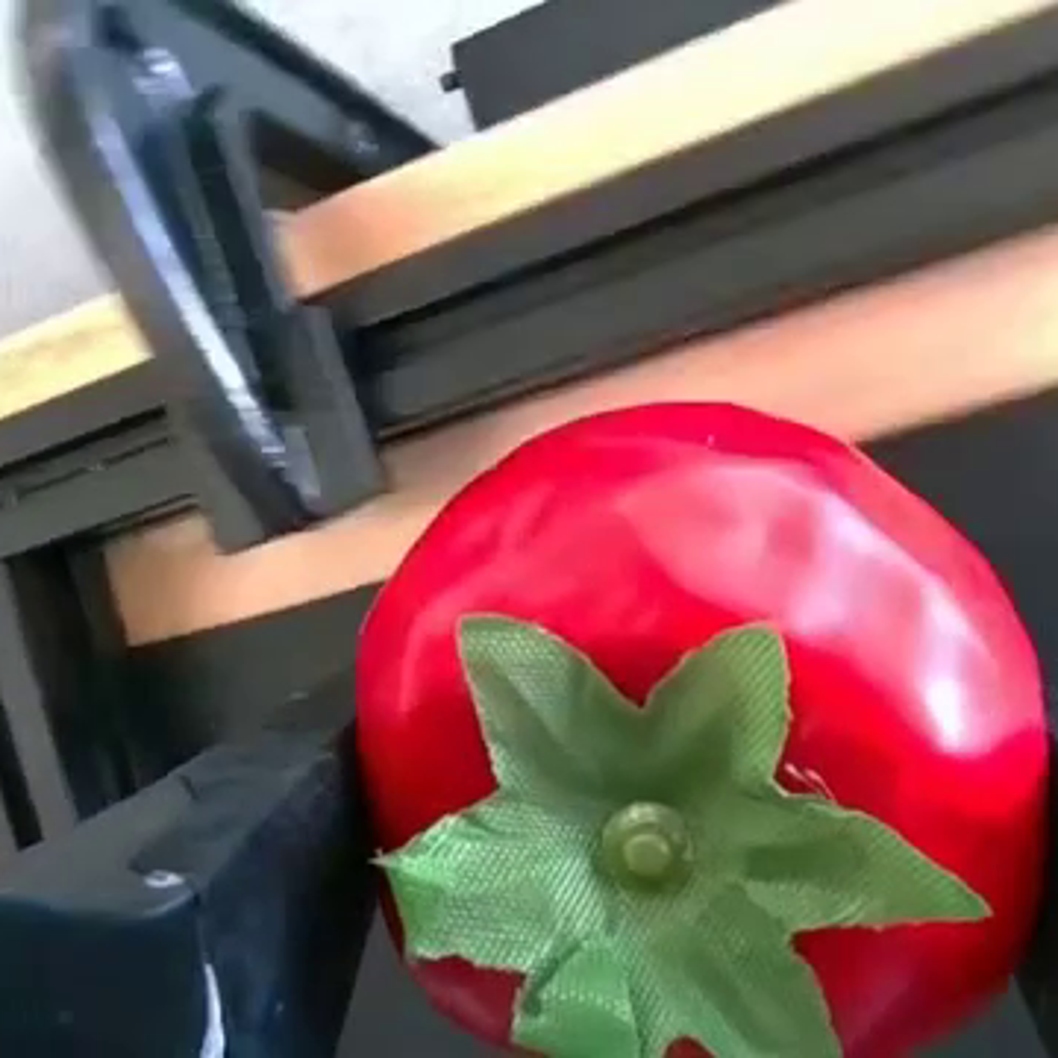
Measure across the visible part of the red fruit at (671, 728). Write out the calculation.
Actual span ≈ 5.8 cm
Edges: (361, 722), (1046, 737)
Span in the image = sqrt((1046 - 361)^2 + (737 - 722)^2) = 685 px
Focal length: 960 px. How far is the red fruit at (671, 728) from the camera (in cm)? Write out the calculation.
Depth = focal length * actual span / span in the image = 960 * 5.8 / 685 = 8.1 cm
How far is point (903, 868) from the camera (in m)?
0.071
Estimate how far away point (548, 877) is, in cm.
7.6
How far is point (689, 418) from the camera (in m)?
0.084
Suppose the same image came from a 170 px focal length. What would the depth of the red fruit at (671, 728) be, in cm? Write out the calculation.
Depth = focal length * actual span / span in the image = 170 * 5.8 / 685 = 1.4 cm
